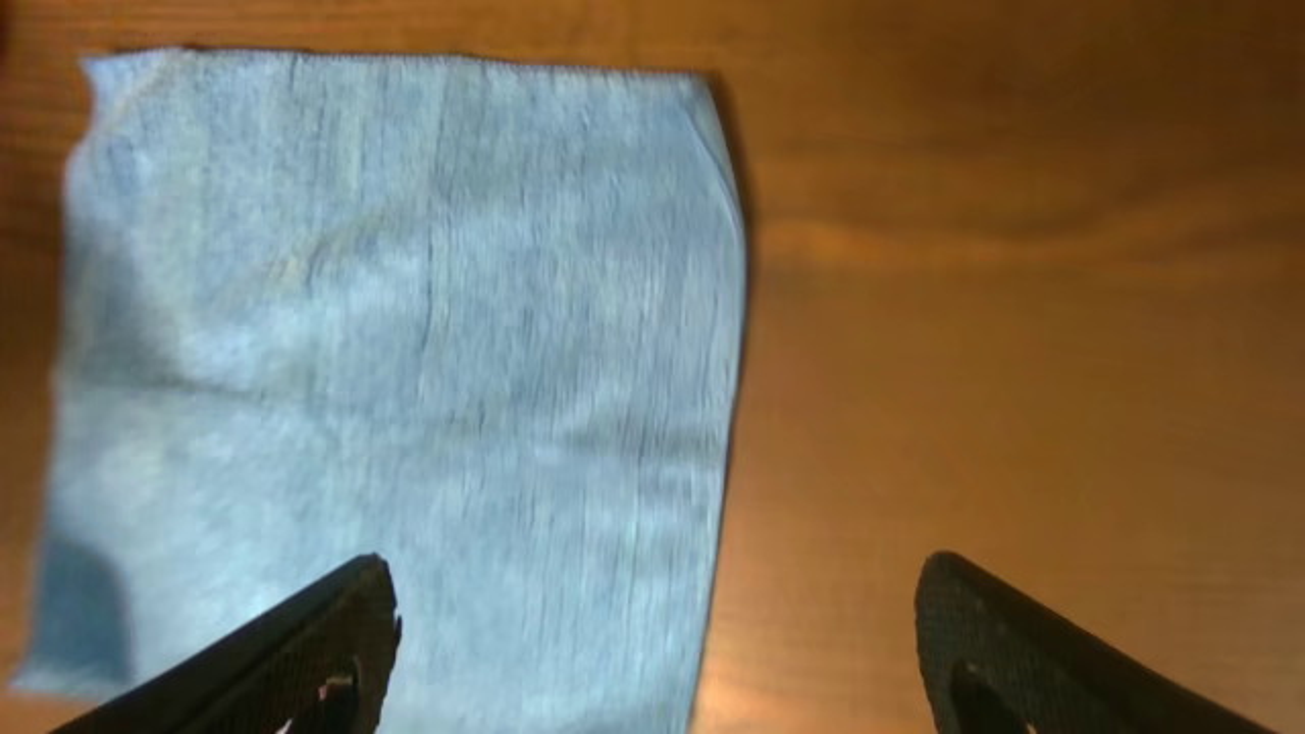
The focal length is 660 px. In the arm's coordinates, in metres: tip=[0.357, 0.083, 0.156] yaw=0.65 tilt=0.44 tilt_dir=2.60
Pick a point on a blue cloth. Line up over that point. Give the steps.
Blue cloth: at (404, 266)
Going straight down, the gripper lands at: (720, 444)
Error right in the image ≈ -0.133 m
Error up in the image ≈ 0.071 m
Image right, in the arm's axes = (cos(yaw), sin(yaw)) = (cos(0.65), sin(0.65)) = (0.796, 0.605)
Image up, in the arm's axes = (-sin(yaw), cos(yaw)) = (-0.605, 0.796)
Move = error right × image right + error up × image up = -0.133 × (0.796, 0.605) + 0.071 × (-0.605, 0.796) = (-0.149, -0.024) m
Goal = tip + move = (0.357, 0.083) + (-0.149, -0.024) = (0.208, 0.059) m
Distance to move = √((-0.149)² + (-0.024)²) = 0.151 m
Lined up before the move (within 0.02 m)? 0.151 ≥ 0.02, so no
